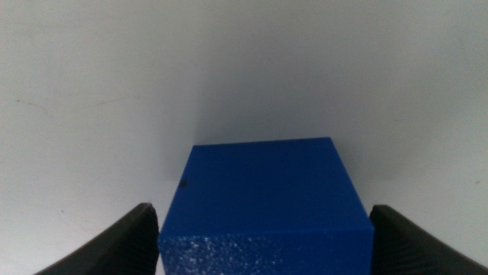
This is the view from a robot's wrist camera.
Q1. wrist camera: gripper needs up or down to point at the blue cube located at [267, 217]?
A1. Up.

